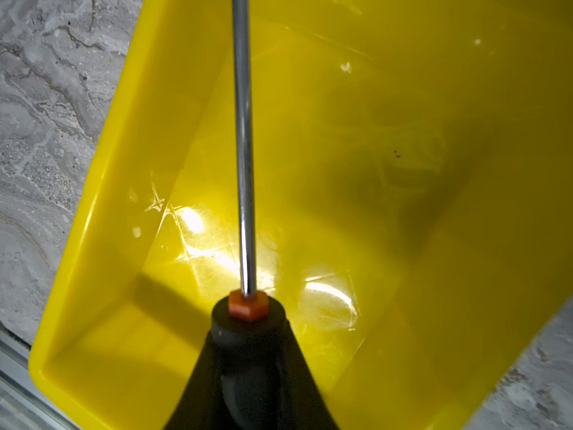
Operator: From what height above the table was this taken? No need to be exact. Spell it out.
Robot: seventeen centimetres
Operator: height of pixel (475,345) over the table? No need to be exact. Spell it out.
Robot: seven centimetres
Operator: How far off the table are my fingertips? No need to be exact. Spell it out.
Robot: nine centimetres
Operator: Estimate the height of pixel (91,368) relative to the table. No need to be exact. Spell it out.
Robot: six centimetres
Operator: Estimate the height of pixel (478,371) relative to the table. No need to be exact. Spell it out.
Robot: seven centimetres
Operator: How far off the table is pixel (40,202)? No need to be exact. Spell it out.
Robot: zero centimetres
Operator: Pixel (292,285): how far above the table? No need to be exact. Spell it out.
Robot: zero centimetres
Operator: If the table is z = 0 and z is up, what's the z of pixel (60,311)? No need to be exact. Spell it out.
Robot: seven centimetres
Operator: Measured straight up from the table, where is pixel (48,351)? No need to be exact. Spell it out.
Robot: seven centimetres
